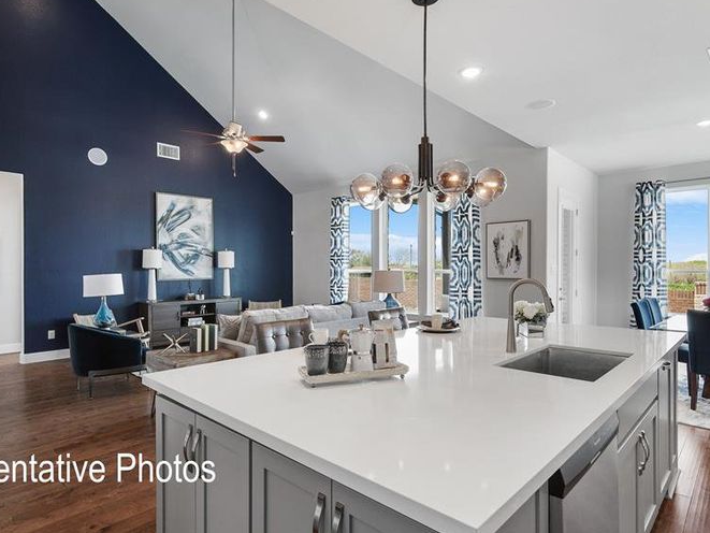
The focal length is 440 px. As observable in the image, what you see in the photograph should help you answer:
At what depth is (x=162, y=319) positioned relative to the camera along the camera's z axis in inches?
257

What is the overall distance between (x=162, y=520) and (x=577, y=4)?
3.12 m

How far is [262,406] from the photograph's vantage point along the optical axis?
1336mm

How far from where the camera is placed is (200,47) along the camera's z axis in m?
6.32

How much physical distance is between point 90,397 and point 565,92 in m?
5.05

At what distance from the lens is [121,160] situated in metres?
6.57

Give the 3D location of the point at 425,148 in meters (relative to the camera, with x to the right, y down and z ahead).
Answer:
(0.39, -0.65, 2.46)

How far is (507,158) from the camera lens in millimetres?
5663

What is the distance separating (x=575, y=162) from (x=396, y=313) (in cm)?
335

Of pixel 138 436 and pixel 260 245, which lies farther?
pixel 260 245

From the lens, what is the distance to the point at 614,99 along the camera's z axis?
12.1 ft

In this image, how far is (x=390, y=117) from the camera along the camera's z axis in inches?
232

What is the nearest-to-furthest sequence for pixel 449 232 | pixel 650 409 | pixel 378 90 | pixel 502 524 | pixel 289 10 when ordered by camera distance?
pixel 502 524 → pixel 650 409 → pixel 289 10 → pixel 378 90 → pixel 449 232

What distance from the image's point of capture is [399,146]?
20.8 feet

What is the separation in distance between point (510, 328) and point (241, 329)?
2.48m

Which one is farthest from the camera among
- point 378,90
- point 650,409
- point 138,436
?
point 378,90

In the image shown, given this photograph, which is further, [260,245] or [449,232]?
[260,245]

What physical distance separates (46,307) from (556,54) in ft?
21.2

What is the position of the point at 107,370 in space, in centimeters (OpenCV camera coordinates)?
(-246, 103, 440)

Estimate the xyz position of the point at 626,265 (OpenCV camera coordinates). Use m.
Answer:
(3.94, 0.00, 6.42)

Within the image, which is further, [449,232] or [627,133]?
[449,232]

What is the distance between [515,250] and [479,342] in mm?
3426

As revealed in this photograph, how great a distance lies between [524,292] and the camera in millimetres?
5624
